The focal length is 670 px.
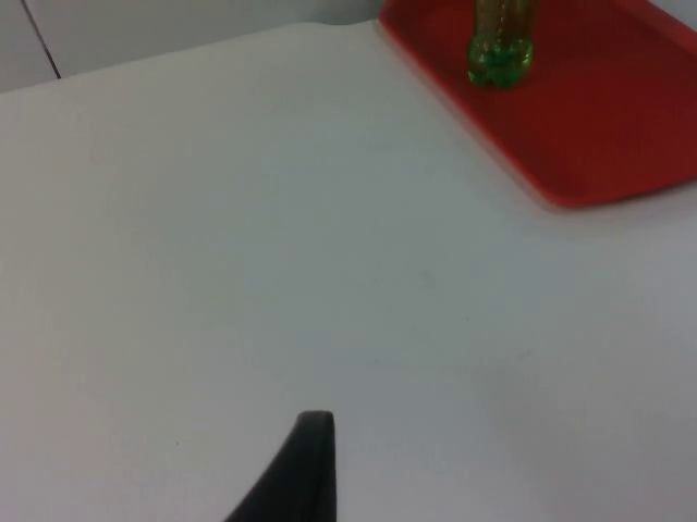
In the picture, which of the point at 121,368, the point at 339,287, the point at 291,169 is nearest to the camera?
the point at 121,368

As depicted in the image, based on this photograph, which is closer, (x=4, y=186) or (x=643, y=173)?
(x=643, y=173)

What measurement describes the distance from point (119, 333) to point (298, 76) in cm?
33.1

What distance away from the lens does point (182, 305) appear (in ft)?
1.640

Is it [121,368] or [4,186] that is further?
[4,186]

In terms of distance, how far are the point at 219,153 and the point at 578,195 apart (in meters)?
0.314

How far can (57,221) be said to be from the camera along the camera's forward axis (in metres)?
0.565

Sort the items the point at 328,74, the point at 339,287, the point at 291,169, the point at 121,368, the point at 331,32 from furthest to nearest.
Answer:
the point at 331,32
the point at 328,74
the point at 291,169
the point at 339,287
the point at 121,368

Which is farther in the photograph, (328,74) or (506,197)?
(328,74)

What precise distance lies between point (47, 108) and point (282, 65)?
0.237 meters

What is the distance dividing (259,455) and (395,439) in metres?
0.086

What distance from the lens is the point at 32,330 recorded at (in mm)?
493

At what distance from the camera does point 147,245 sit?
542mm

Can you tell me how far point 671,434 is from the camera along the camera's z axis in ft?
1.355

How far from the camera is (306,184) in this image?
0.577m

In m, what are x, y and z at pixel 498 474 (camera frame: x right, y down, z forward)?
(0.087, 0.121, 0.403)

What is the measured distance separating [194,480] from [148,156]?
0.321m

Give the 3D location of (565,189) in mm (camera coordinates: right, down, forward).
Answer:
(174, -68, 549)

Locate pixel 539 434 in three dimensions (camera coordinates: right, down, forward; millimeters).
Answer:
(116, 101, 417)

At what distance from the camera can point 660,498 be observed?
0.389 meters

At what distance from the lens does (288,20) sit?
0.737 m

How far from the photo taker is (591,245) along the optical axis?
1.685 ft

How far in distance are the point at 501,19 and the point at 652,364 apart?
33.0 centimetres
